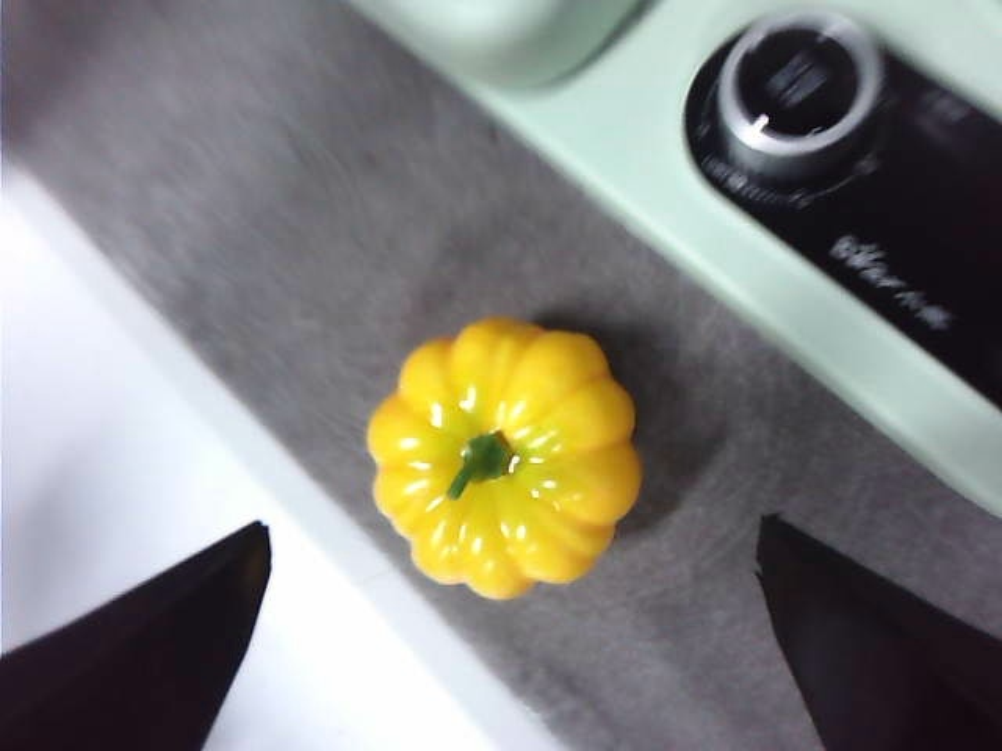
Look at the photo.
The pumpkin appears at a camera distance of 0.194 m.
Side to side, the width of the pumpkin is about 0.075 m.
